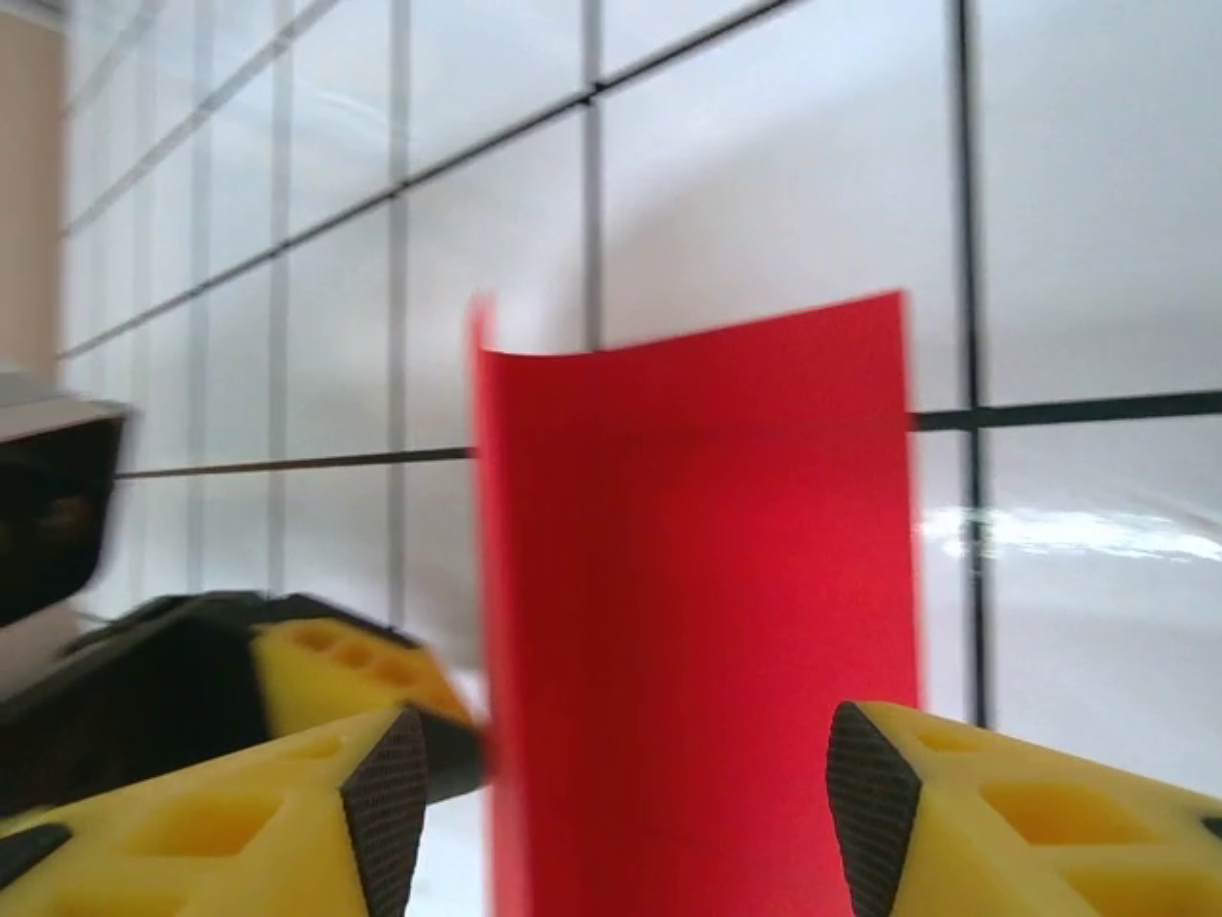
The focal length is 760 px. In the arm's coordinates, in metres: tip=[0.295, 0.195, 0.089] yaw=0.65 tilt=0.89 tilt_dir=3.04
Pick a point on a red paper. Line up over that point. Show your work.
Red paper: pixel (697, 516)
Going straight down, the gripper lands at: (892, 659)
Gap right in the picture ≈ -0.047 m
Gap up in the picture ≈ 0.031 m
Picture right, in the arm's axes = (cos(yaw), sin(yaw)) = (cos(0.65), sin(0.65)) = (0.796, 0.605)
Picture up, in the arm's axes = (-sin(yaw), cos(yaw)) = (-0.605, 0.796)
Move = gap right × picture right + gap up × picture up = -0.047 × (0.796, 0.605) + 0.031 × (-0.605, 0.796) = (-0.056, -0.004) m
New position = tip + move = (0.295, 0.195) + (-0.056, -0.004) = (0.239, 0.191) m
Distance to move = √((-0.056)² + (-0.004)²) = 0.056 m
Lined up before the move (within 0.02 m)? 0.056 ≥ 0.02, so no
